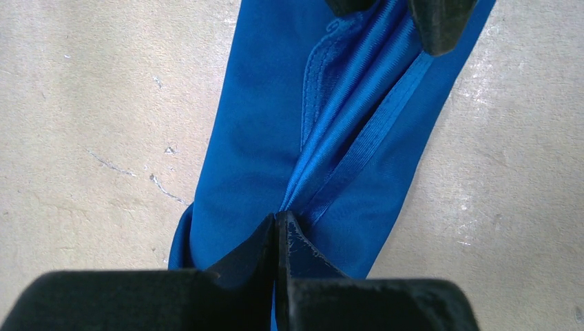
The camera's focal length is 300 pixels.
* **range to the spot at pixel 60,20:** 16 centimetres
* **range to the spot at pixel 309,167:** 13 centimetres
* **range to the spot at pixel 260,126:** 14 centimetres
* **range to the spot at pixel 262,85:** 14 centimetres
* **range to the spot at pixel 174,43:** 15 centimetres
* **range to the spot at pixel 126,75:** 16 centimetres
